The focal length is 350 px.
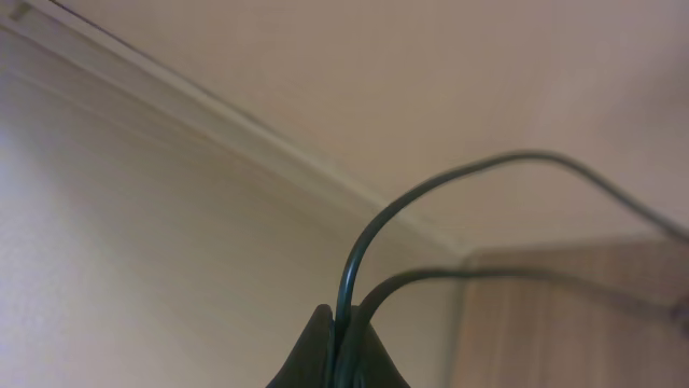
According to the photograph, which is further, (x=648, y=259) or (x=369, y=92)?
(x=648, y=259)

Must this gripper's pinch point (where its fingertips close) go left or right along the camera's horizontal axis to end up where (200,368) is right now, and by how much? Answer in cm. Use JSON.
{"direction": "left", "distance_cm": 14.4}

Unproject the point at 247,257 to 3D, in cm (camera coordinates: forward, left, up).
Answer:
(40.8, 11.0, -7.4)

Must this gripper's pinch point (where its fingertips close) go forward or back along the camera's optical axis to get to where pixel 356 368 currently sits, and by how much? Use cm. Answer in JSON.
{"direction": "back", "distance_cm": 3.4}

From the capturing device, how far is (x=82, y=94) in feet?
1.190

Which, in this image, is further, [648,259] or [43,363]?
[648,259]

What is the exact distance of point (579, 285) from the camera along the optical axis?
16.85 inches

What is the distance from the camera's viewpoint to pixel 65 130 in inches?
13.65

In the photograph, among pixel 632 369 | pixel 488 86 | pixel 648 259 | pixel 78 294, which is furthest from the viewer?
pixel 648 259

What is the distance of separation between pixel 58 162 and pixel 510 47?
1.358ft

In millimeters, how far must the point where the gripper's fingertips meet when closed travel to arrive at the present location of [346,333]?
20

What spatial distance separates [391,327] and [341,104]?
317 mm

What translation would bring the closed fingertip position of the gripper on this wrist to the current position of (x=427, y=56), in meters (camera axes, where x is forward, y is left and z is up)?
(0.185, -0.070, 0.145)

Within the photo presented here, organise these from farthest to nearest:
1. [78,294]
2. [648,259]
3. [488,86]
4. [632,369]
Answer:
[648,259] → [632,369] → [78,294] → [488,86]

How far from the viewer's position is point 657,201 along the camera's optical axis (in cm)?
32.1

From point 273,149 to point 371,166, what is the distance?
0.428 ft

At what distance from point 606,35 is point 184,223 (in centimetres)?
39.8

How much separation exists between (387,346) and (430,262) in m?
0.148

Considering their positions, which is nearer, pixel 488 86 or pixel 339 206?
pixel 488 86

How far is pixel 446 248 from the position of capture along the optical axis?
0.562 metres

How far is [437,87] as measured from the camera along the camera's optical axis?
30.1 centimetres

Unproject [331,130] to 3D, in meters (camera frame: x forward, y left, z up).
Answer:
(0.402, 0.012, 0.072)

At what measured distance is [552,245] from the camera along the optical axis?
0.457 meters

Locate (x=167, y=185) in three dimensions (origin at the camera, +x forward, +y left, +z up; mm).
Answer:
(383, 191, 8)

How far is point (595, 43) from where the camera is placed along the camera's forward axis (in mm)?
220

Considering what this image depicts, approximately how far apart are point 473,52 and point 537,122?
8.6 centimetres

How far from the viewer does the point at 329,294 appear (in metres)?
0.452
